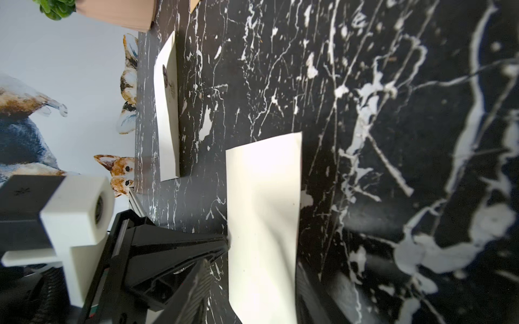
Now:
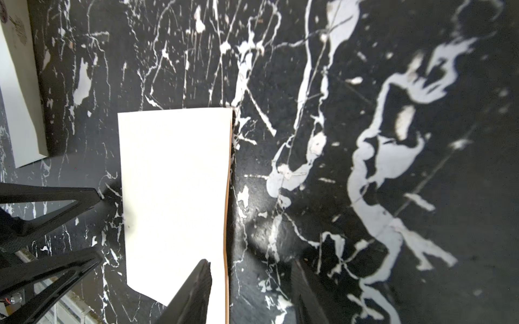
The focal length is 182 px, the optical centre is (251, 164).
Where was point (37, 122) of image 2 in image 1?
[176, 152]
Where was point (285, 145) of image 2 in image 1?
[429, 210]
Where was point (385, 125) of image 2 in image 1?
out of view
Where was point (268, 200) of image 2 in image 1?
[396, 274]
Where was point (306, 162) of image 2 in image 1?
[469, 241]
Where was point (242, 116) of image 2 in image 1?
[360, 166]
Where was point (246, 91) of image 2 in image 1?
[368, 138]
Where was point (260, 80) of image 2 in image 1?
[390, 126]
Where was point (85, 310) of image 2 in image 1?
hidden
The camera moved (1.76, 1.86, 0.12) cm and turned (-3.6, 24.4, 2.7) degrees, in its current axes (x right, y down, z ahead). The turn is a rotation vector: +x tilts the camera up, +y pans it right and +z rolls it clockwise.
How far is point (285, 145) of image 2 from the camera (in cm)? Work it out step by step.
Same point in image 1: (429, 210)
Lens distortion: small
With the camera's turn undone = (429, 210) rotated by (3.6, -24.4, -2.7) degrees = (317, 184)
Disparity in y = 184 - 145 = 39 px
Pixels from centre = 184 - 164 = 20 px
Depth = (focal length * move down - pixels from centre * move ahead) / disparity = (182 * 1.86 - 20 * 0.12) / 39 = (338.52 - 2.4) / 39 = 336.12 / 39 = 8.6 cm
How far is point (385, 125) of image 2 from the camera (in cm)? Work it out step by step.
Same point in image 1: out of view, so can't triangulate
Estimated depth ~ 7.7 cm
